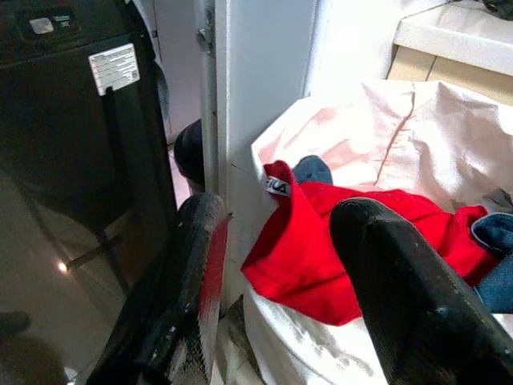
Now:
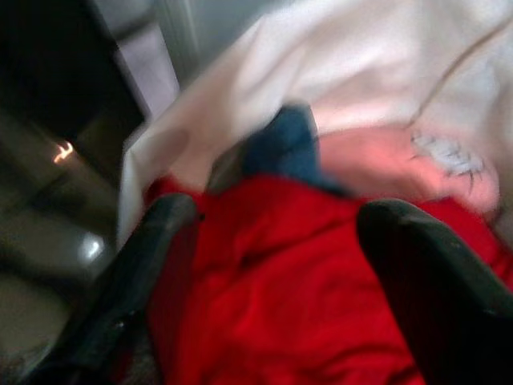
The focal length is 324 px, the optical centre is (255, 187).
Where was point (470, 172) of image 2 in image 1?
hidden
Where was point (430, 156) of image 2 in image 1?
hidden
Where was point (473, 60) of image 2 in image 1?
[400, 135]
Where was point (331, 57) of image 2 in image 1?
[325, 131]
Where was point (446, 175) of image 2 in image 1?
hidden
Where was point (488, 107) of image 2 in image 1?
[416, 164]
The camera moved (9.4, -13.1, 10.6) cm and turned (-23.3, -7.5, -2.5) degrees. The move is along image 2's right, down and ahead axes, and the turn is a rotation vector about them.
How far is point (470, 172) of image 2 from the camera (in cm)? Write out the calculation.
Same point in image 1: hidden, so can't triangulate
Depth by eye: about 33.0 cm
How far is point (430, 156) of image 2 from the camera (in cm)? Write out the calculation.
Same point in image 1: hidden, so can't triangulate
Depth by eye: about 33.4 cm
